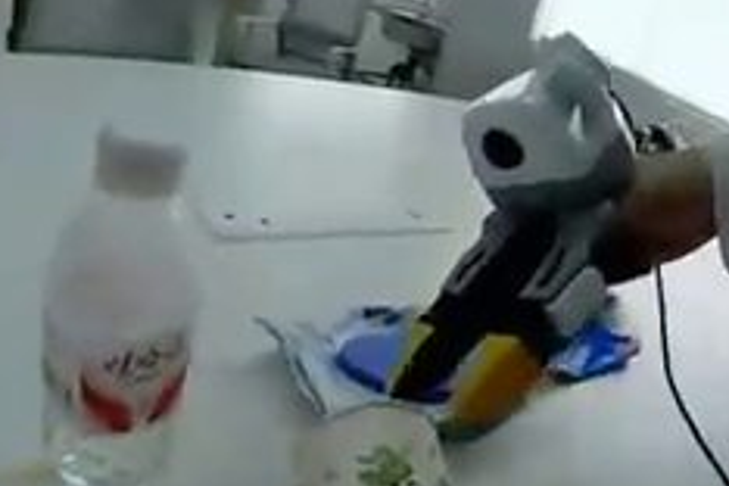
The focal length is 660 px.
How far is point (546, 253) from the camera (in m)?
0.34
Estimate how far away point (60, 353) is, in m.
0.23
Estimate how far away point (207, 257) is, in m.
0.52
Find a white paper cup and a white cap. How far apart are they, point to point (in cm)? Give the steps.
White paper cup: pixel (369, 465), depth ≈ 27.5 cm
White cap: pixel (135, 169), depth ≈ 20.5 cm
Difference across the image ≈ 14.3 cm
Depth difference = 27.5 - 20.5 = 7.0 cm
Straight-line distance = √(difference across the image² + depth difference²) = √(14.3² + 7.0²) = 15.9 cm
